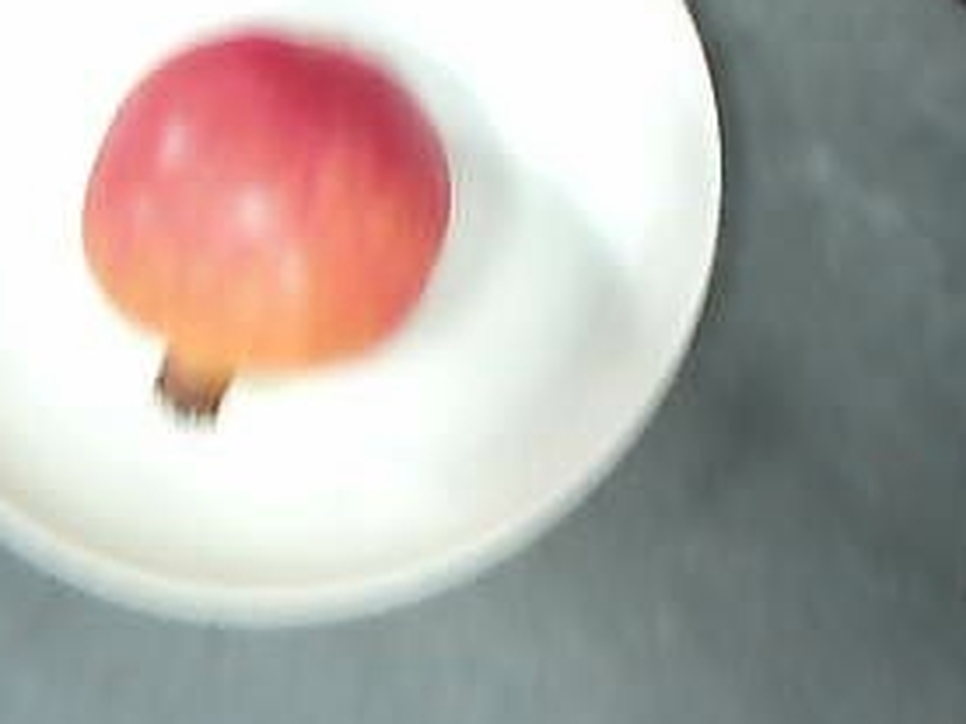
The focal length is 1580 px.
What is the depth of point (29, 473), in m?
0.357
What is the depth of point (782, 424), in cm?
36.5
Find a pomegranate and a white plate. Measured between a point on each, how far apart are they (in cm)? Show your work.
Pomegranate: pixel (271, 208), depth ≈ 30.7 cm
White plate: pixel (575, 12), depth ≈ 38.3 cm
Offset in the image plane ≈ 8.2 cm
Depth offset = 38.3 - 30.7 = 7.6 cm
Straight-line distance = √(offset in the image plane² + depth offset²) = √(8.2² + 7.6²) = 11.2 cm
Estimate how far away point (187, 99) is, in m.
0.314
